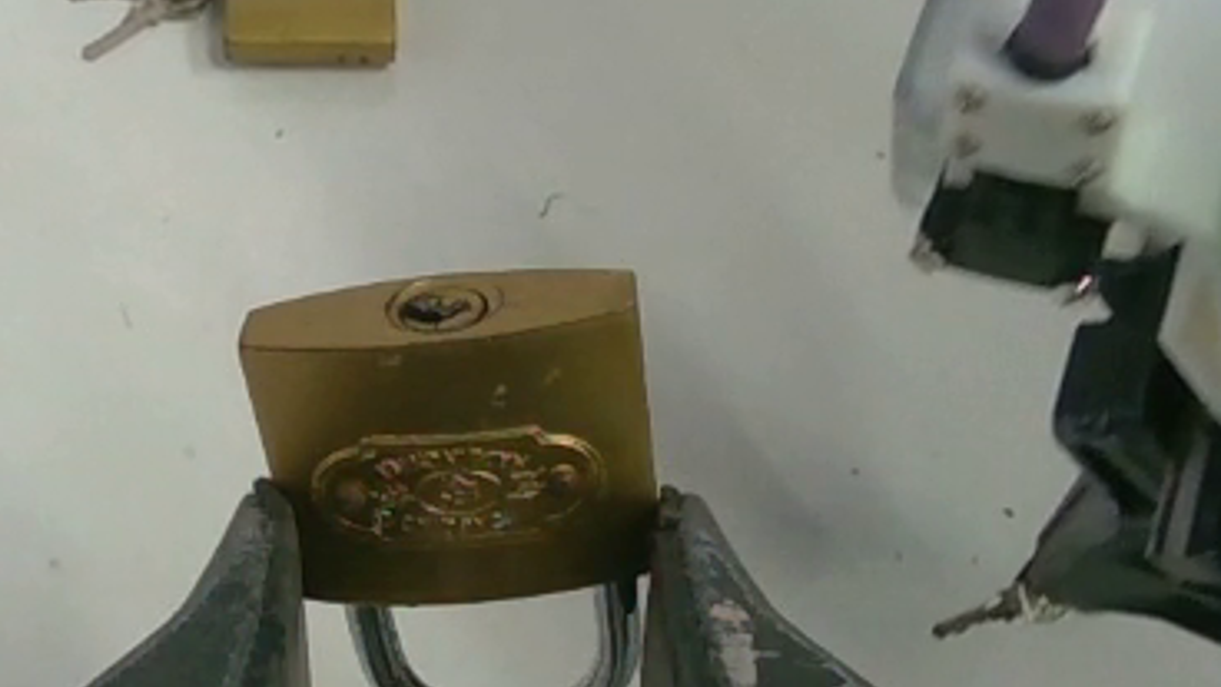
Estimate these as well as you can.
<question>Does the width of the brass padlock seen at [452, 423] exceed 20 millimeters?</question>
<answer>yes</answer>
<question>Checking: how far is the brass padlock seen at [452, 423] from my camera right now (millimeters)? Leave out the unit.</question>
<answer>130</answer>
